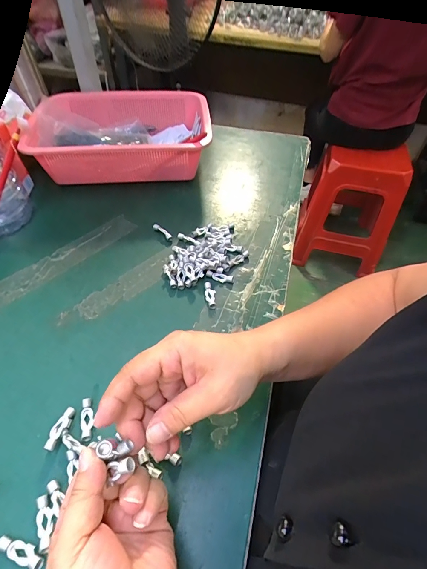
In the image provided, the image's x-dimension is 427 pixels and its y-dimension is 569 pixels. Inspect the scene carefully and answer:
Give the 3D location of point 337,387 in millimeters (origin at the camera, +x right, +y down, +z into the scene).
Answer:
(84, 69, 209)

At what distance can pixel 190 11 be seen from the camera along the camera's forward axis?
2.136 feet

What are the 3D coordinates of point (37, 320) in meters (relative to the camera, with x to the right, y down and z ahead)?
(-0.209, 0.043, 0.368)

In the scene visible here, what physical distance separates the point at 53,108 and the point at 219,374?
0.576m

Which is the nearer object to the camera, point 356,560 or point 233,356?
point 356,560

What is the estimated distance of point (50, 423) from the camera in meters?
0.296

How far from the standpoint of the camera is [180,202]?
1.709ft

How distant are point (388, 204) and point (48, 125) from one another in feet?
3.889

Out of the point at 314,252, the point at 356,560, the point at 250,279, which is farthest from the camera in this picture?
the point at 314,252

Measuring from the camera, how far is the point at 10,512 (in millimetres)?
250

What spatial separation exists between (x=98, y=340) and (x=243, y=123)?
72.59 inches

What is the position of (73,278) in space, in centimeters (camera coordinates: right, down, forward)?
(-18.4, -0.8, 40.7)

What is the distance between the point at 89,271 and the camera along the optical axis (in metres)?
0.416

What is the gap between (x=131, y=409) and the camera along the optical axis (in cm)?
22.1

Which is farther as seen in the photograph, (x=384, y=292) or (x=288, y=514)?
(x=384, y=292)

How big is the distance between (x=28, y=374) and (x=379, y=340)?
336 mm

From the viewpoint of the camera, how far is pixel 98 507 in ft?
0.607

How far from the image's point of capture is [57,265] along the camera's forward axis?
16.60 inches

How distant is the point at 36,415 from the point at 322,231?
1286mm

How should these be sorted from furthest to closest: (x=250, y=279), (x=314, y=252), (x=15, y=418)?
(x=314, y=252), (x=250, y=279), (x=15, y=418)

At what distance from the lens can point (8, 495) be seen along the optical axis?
25.9 cm

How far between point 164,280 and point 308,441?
0.866ft

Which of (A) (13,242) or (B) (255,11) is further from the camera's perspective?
(B) (255,11)
